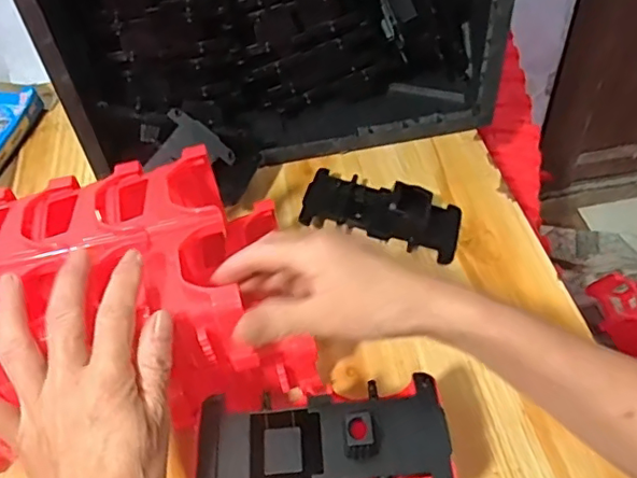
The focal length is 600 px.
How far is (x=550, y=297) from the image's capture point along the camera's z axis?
51.2 cm

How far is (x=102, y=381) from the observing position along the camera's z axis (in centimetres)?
31.1

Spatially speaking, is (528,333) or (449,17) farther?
(449,17)

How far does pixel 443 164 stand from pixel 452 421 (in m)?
0.284

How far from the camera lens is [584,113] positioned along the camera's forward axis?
1.155 metres

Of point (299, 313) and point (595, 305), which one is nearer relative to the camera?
point (299, 313)

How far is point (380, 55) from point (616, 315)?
705 millimetres

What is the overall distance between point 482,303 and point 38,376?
0.804 ft

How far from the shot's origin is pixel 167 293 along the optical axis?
14.42 inches

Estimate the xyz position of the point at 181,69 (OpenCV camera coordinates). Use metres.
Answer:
(-0.141, -0.174, 0.615)

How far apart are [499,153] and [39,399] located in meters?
0.648

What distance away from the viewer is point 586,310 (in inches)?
43.52

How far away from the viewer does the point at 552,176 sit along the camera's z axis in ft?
3.942

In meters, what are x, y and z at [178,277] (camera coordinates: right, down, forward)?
(-0.086, 0.023, 0.367)

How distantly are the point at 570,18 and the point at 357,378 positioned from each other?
792 millimetres

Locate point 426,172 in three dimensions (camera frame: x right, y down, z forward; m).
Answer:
(0.113, -0.069, 0.630)

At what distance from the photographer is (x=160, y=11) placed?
1.865ft

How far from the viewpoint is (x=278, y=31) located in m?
0.604

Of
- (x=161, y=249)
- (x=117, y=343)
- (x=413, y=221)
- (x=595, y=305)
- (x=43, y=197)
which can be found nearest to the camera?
(x=117, y=343)

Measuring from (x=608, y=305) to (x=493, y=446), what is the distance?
0.749 m

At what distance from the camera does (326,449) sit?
35.8 centimetres

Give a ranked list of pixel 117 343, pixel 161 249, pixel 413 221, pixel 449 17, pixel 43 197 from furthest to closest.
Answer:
pixel 449 17, pixel 413 221, pixel 43 197, pixel 161 249, pixel 117 343
